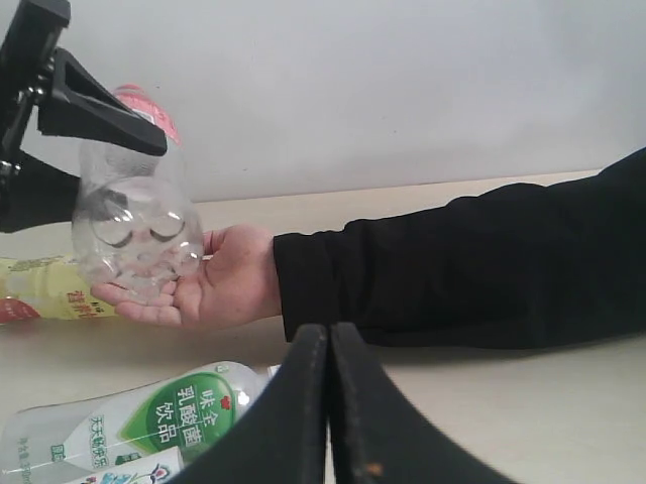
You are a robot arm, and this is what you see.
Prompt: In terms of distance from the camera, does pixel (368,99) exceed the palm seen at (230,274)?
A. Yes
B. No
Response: A. Yes

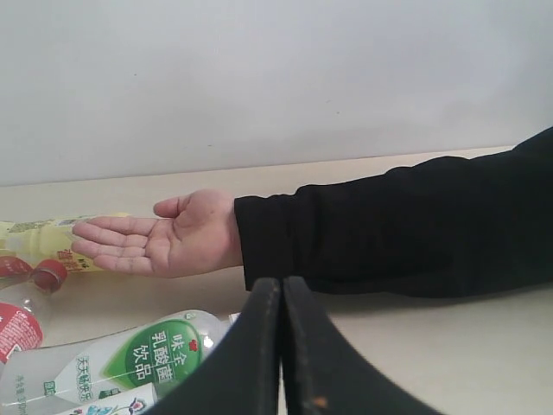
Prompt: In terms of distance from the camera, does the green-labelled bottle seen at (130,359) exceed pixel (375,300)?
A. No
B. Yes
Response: A. No

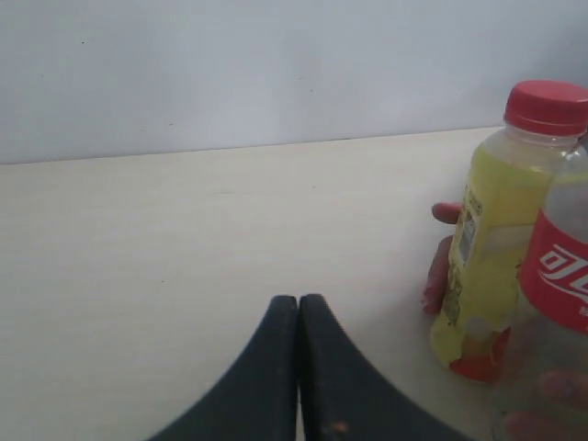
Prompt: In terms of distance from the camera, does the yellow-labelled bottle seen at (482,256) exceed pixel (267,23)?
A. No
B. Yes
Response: A. No

